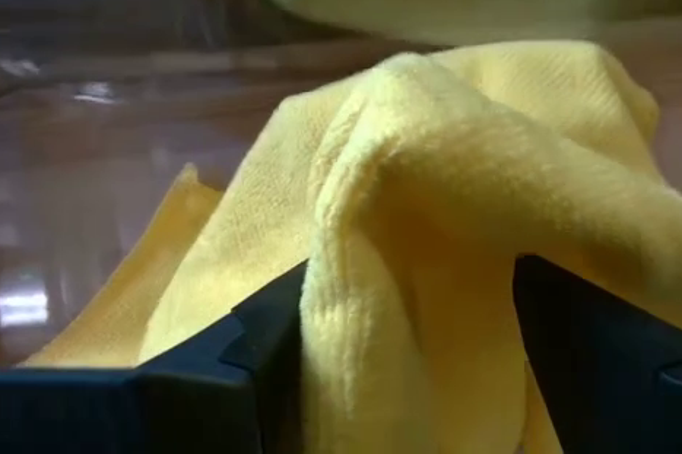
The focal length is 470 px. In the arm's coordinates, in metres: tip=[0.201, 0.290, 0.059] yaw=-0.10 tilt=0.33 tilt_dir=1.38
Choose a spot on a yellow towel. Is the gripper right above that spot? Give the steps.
Yellow towel: pixel (428, 221)
Going straight down, the gripper lands at: (431, 277)
Gap right in the picture ≈ -0.001 m
Gap up in the picture ≈ 0.015 m
Picture right, in the arm's axes = (cos(yaw), sin(yaw)) = (cos(-0.10), sin(-0.10)) = (0.995, -0.100)
Picture up, in the arm's axes = (-sin(yaw), cos(yaw)) = (0.100, 0.995)
Move = gap right × picture right + gap up × picture up = -0.001 × (0.995, -0.100) + 0.015 × (0.100, 0.995) = (0.001, 0.015) m
New position = tip + move = (0.201, 0.290) + (0.001, 0.015) = (0.202, 0.305) m
Length of the move = √(0.001² + 0.015²) = 0.015 m
Lined up (within 0.02 m)? 0.015 < 0.02, so yes
